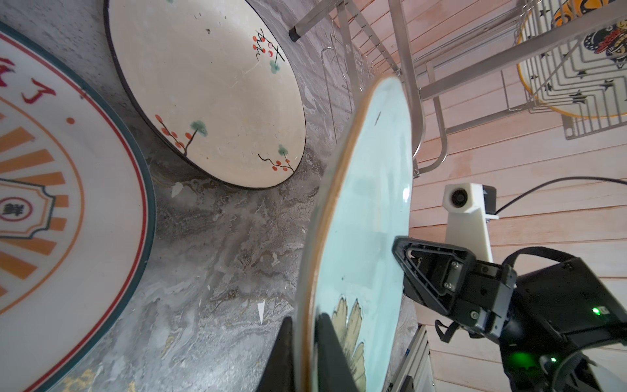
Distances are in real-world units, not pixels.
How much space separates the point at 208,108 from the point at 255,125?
52 millimetres

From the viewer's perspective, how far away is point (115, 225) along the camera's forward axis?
13.3cm

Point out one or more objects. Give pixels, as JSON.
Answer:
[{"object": "pale-blue plate", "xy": [369, 203]}]

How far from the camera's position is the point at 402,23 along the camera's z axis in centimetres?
24.0

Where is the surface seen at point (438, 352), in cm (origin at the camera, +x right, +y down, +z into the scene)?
(39.6, 42.4, 66.2)

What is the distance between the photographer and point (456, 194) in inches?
10.02

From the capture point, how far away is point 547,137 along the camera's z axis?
52.9 cm

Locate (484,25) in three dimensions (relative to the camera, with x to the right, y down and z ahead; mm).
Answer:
(443, -412, 550)

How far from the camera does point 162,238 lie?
161mm

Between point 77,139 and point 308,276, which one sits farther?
point 77,139

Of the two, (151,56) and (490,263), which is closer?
(151,56)

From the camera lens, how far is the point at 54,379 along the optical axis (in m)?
0.102

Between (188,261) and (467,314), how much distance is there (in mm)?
249

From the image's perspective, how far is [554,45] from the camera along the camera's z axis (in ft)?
0.583

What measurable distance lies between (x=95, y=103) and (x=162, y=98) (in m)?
0.043

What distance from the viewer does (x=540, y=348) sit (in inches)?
9.21

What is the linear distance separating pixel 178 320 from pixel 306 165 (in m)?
0.222

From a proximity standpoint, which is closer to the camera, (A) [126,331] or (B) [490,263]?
(A) [126,331]
